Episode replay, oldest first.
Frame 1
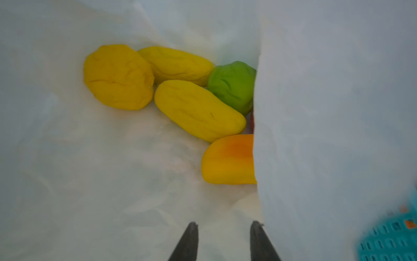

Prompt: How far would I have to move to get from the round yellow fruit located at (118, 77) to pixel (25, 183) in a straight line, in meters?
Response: 0.132 m

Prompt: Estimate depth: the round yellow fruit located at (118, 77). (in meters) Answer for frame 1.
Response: 0.206 m

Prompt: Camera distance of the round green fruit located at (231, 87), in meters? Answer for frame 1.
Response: 0.229 m

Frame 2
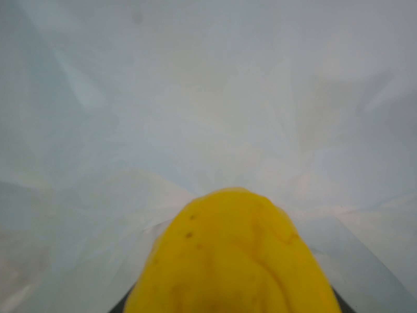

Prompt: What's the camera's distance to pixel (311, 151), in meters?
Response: 0.233 m

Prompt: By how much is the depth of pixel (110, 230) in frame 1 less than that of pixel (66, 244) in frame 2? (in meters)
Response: 0.085 m

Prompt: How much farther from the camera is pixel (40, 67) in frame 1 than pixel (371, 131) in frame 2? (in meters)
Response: 0.041 m

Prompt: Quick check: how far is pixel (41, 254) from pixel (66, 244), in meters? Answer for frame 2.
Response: 0.032 m

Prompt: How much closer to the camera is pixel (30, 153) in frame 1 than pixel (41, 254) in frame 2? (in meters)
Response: 0.059 m

